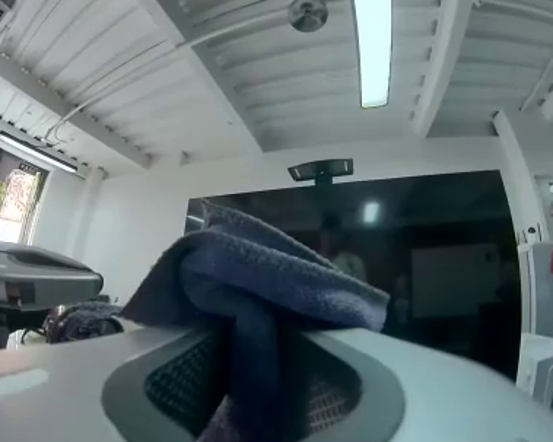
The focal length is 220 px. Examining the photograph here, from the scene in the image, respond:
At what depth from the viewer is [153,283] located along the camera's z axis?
0.311 ft

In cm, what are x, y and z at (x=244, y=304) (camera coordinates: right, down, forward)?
(-1.4, 3.6, 9.3)

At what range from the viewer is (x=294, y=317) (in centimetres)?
9.7

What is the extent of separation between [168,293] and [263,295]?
4.6cm

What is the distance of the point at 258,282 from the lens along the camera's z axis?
0.293ft

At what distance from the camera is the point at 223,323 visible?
0.094 metres

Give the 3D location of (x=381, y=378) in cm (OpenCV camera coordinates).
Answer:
(2.8, 4.2, 5.0)

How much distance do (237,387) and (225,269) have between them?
6.0 cm

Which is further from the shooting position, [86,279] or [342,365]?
[86,279]

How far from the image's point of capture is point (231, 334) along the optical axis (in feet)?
0.317

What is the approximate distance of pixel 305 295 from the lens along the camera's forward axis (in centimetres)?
8.9

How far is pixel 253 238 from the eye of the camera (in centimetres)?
10.4

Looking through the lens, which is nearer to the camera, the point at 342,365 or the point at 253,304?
the point at 342,365

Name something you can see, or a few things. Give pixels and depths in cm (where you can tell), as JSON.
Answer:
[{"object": "cloth", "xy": [260, 307], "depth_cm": 9.4}, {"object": "TV", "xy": [423, 272]}]

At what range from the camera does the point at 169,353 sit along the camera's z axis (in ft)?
0.202

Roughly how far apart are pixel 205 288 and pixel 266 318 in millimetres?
30
